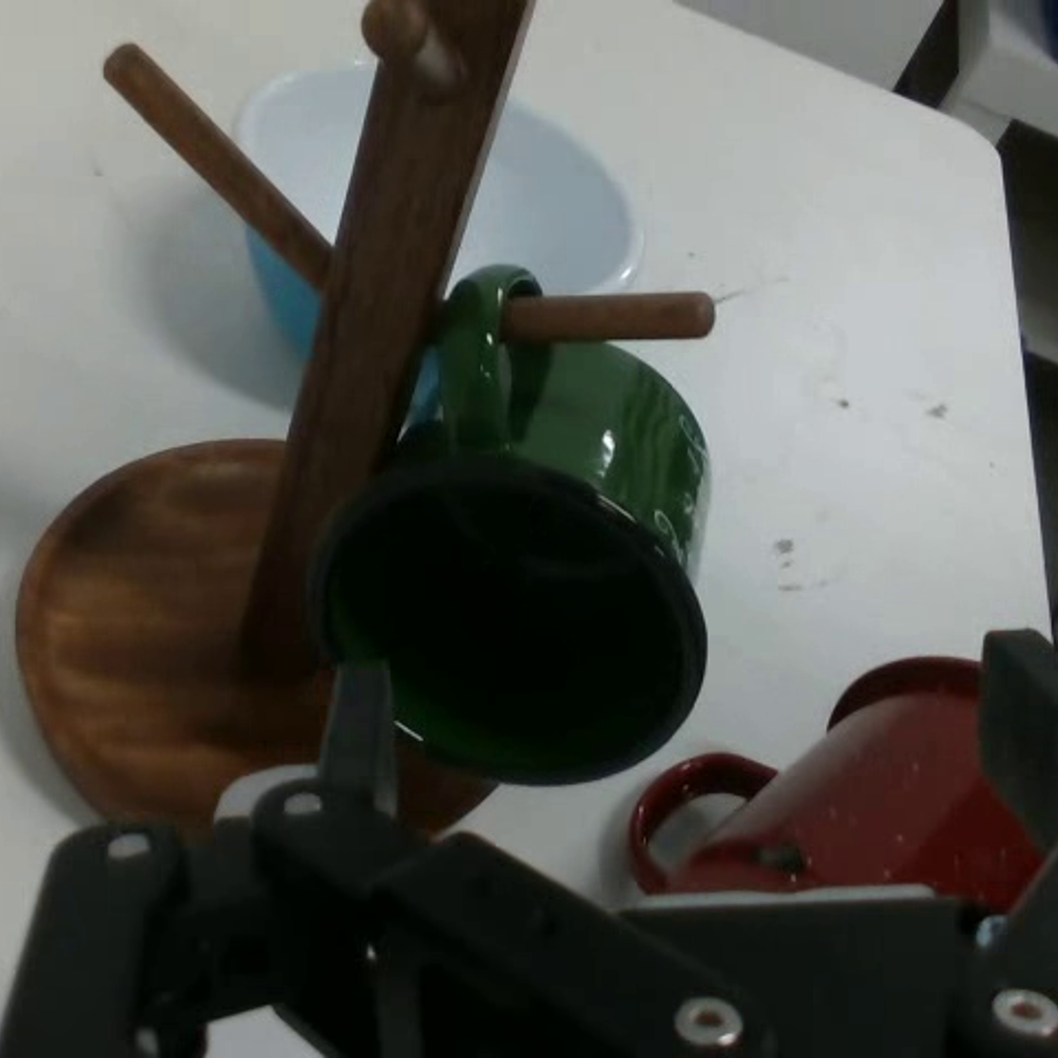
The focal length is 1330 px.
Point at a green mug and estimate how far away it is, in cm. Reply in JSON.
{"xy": [512, 563], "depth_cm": 35.4}
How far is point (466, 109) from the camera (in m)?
0.247
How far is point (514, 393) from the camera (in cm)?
29.2
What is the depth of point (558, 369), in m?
0.306
